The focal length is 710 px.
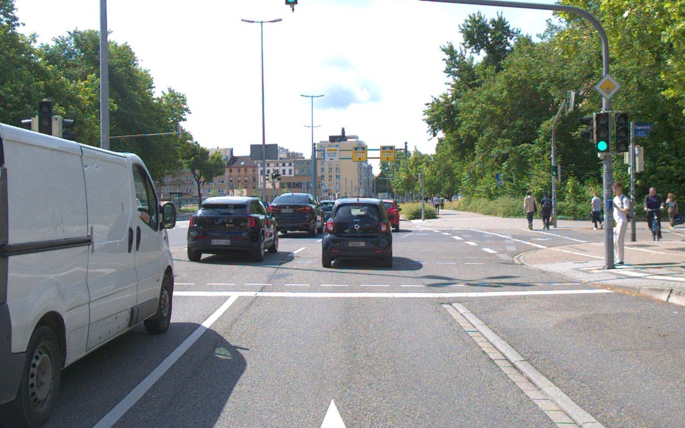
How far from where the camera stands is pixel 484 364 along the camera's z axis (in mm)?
6844

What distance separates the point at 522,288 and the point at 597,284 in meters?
1.49

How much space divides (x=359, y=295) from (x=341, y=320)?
7.98 feet

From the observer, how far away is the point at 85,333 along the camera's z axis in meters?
5.54

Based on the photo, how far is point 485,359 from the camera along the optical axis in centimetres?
718

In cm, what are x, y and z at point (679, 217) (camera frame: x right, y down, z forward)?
(1619, 17, 3404)

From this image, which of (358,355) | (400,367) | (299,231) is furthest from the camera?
(299,231)

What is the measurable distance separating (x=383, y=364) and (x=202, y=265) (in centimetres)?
1046

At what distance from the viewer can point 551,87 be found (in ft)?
164

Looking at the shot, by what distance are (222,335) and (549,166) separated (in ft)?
134

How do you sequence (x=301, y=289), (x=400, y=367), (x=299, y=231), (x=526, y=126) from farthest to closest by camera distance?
(x=526, y=126), (x=299, y=231), (x=301, y=289), (x=400, y=367)

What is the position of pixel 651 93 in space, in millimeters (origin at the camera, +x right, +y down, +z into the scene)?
(15970, -5931, 36493)

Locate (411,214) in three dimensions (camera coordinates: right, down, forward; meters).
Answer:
(5.13, 0.02, 52.50)

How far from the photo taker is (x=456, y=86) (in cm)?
7598

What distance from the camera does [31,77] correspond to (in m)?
38.8

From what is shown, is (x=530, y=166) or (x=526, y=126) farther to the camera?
(x=526, y=126)

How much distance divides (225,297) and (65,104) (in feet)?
113

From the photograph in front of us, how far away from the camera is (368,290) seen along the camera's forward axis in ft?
40.2

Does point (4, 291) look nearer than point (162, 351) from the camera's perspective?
Yes

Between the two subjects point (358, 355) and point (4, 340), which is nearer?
point (4, 340)

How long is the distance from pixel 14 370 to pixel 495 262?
1499 cm

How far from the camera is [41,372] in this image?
4.68 m

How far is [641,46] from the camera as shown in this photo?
18.6 meters
